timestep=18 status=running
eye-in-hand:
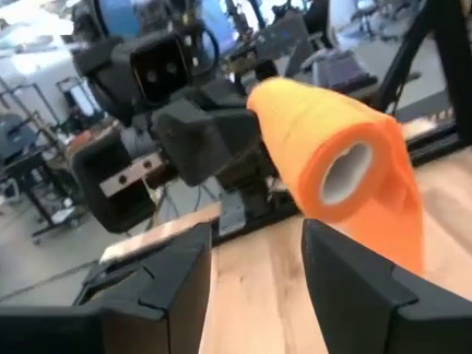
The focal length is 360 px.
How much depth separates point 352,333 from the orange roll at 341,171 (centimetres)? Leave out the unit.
6.1

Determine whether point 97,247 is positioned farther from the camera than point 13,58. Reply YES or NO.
NO.

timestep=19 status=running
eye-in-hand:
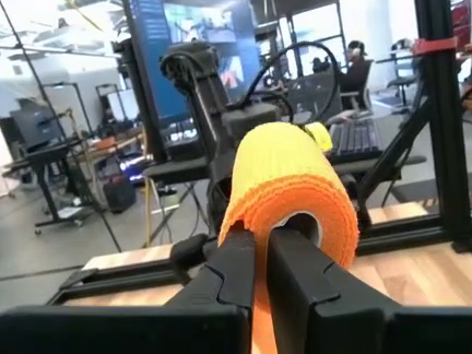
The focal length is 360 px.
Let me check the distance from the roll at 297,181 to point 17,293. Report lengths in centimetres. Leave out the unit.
339.5

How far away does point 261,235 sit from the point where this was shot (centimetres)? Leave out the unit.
9.4

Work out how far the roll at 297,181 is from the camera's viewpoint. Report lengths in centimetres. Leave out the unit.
10.3

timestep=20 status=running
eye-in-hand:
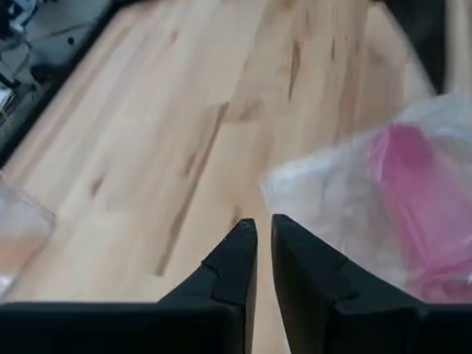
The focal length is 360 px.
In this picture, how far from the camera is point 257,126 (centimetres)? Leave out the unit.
36.8

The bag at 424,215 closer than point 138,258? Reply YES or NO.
YES.

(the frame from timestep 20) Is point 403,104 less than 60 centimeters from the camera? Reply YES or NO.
YES.

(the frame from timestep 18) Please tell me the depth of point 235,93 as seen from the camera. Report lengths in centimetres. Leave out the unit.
27.9

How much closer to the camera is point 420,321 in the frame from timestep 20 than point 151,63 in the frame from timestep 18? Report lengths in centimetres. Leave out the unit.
23.0

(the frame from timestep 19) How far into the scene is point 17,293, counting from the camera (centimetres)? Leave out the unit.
282.5

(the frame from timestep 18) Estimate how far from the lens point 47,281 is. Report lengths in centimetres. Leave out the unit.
305.9

